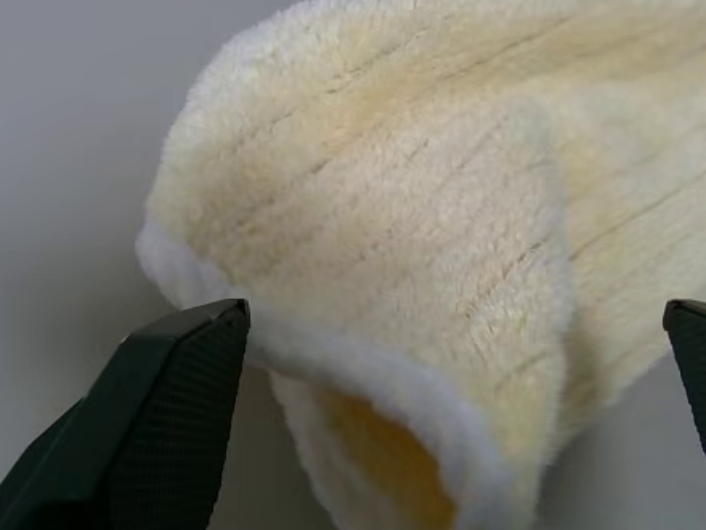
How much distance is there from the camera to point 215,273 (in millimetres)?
107

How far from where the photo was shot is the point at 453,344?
0.096 m

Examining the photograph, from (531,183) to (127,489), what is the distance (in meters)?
0.088

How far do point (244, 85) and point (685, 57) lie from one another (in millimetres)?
110

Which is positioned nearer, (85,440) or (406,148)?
(85,440)

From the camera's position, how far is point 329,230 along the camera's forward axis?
10.8cm

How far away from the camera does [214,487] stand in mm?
87

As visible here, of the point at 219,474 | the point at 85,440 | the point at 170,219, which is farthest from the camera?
the point at 170,219

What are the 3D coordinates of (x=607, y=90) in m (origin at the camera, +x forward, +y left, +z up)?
(0.145, -0.060, 0.041)

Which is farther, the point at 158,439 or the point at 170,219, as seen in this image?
the point at 170,219

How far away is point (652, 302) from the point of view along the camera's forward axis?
12.5 cm

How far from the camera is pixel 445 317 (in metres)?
0.099

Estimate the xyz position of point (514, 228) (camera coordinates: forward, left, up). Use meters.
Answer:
(0.111, -0.029, 0.006)

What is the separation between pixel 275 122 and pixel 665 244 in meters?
0.085

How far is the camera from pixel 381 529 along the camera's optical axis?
9.1 cm

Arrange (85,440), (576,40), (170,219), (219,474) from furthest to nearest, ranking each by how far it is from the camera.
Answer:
(576,40) > (170,219) > (219,474) > (85,440)

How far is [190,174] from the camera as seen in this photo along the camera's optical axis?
115 mm

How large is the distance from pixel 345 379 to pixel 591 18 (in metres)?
0.107

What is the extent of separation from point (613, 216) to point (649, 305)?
2.0 cm

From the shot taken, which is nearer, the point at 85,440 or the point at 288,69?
the point at 85,440

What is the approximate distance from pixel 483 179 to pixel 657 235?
0.045 m

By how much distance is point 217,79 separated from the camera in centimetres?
12.6

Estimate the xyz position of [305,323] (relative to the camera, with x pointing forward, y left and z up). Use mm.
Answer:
(100, 7, -9)
